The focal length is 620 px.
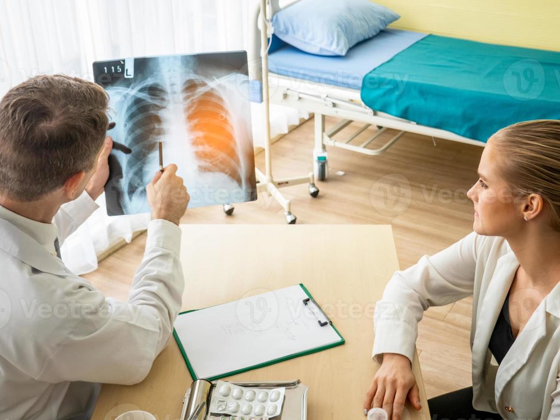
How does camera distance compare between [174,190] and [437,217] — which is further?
[437,217]

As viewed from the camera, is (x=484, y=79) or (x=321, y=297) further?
(x=484, y=79)

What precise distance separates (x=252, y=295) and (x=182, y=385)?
31cm

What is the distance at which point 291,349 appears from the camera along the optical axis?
128 centimetres

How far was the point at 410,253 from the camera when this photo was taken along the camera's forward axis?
292cm

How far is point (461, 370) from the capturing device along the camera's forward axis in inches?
88.0

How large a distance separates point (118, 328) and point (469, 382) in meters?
1.46

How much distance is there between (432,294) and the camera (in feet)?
4.82

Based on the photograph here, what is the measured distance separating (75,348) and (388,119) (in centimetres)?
242

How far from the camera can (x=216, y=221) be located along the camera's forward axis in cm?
320

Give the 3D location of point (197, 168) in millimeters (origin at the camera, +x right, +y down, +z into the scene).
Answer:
(-255, -129, 1931)

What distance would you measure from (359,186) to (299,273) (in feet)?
6.73

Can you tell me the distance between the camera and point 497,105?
9.56 ft

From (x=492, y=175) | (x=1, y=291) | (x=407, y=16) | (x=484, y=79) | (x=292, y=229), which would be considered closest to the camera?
(x=1, y=291)

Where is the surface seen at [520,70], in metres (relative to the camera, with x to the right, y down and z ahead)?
(1.26, -0.73, 3.23)

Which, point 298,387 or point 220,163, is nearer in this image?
point 298,387

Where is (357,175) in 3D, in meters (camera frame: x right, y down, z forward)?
(0.46, -0.21, 3.65)

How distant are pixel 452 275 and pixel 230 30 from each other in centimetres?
239

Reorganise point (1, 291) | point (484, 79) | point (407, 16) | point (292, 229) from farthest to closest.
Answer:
point (407, 16) > point (484, 79) > point (292, 229) > point (1, 291)

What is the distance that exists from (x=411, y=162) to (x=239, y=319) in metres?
2.64

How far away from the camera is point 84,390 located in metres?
1.28

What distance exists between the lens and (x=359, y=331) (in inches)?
52.9

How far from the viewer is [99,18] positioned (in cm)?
265
